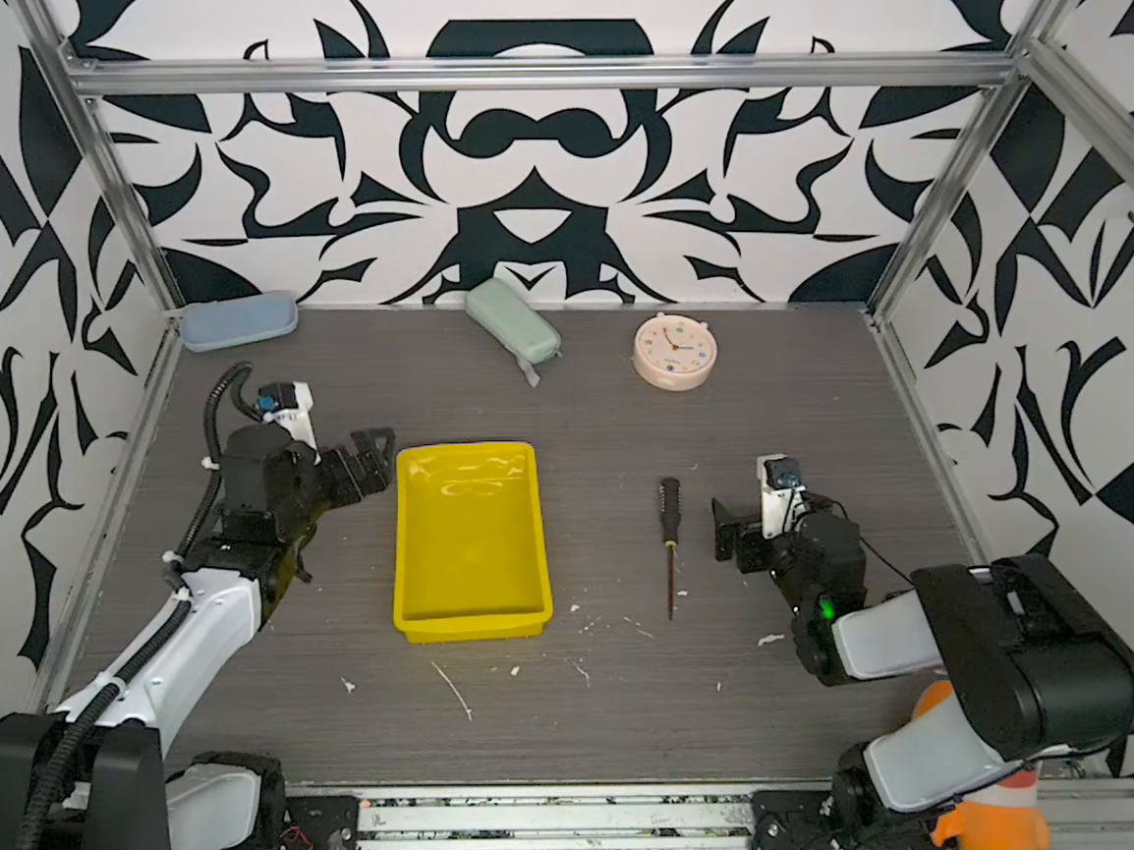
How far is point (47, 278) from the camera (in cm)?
95.1
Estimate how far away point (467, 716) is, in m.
0.835
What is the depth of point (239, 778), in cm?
62.9
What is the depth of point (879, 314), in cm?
126.6
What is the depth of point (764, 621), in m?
0.902
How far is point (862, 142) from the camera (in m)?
1.062
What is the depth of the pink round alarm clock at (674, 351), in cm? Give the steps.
Real size ≈ 13.6 cm
Edge pixels: (630, 351), (718, 351)
Apparent size = 718 - 630 = 88 px
Focal length ≈ 740 px
Depth = focal length * real size / apparent size = 740 * 13.6 / 88 = 114.4 cm
